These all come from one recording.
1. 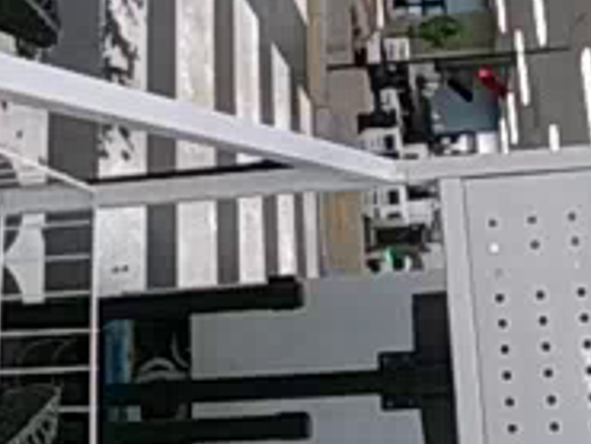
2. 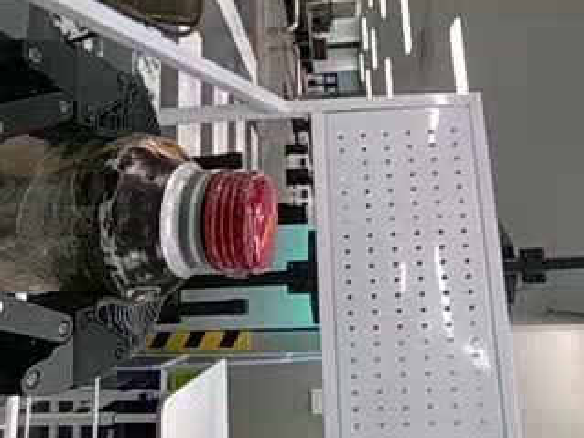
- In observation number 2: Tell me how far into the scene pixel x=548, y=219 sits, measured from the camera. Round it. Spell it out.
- nine feet
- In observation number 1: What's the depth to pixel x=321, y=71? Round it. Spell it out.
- twenty-two feet
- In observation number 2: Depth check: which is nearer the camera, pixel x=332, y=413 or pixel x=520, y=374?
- pixel x=332, y=413
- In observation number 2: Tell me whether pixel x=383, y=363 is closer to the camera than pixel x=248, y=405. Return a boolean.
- true
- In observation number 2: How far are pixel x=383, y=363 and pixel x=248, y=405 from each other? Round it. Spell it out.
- six feet
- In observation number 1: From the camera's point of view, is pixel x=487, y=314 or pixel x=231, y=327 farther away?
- pixel x=231, y=327
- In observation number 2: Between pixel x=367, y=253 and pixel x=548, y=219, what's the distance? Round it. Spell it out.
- nine feet
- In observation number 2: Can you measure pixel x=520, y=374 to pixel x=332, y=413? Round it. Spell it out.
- six feet
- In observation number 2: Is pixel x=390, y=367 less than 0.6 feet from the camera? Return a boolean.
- false
